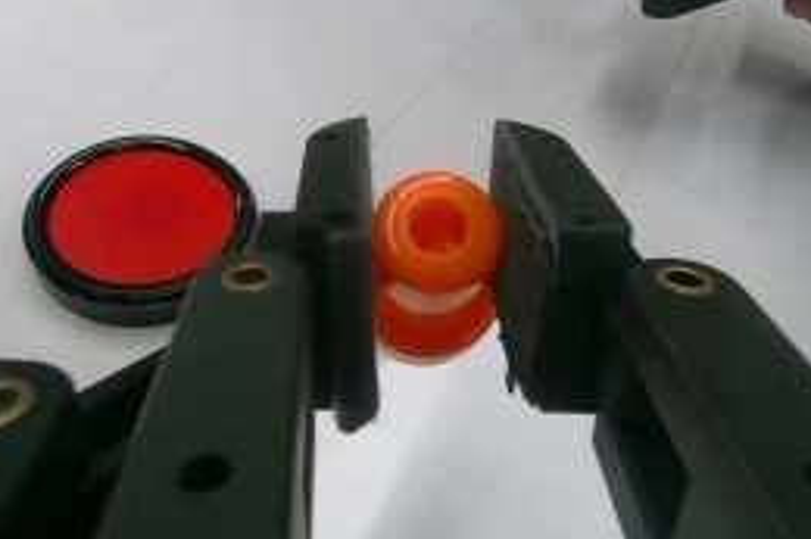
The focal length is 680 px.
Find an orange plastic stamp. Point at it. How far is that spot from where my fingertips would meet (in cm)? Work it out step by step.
Where the fingertips would meet: at (413, 214), depth ≈ 10.8 cm
Orange plastic stamp: at (435, 216), depth ≈ 10.4 cm
Forward = object depth − fingertip depth = 10.4 − 10.8 = -0.4 cm
Right of the fingertips ≈ 0.3 cm
Down from the fingertips ≈ 0.1 cm
Distance = √(forward² + right² + down²) = √((-0.4)² + 0.3² + 0.1²) = 0.5 cm
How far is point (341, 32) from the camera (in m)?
0.309
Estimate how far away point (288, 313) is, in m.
0.070
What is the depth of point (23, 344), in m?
0.188
